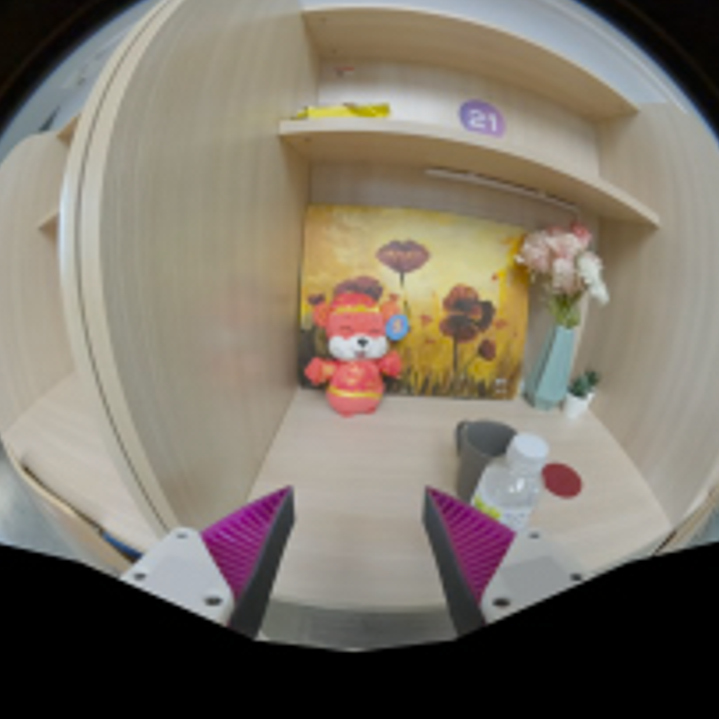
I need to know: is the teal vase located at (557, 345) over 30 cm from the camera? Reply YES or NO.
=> YES
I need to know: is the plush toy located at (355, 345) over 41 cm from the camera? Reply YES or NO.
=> YES
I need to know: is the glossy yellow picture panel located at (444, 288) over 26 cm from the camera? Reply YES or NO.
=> YES
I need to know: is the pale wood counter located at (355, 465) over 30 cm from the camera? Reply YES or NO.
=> YES
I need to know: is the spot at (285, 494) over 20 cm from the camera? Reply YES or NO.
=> NO
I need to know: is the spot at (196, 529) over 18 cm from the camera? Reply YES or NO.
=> YES
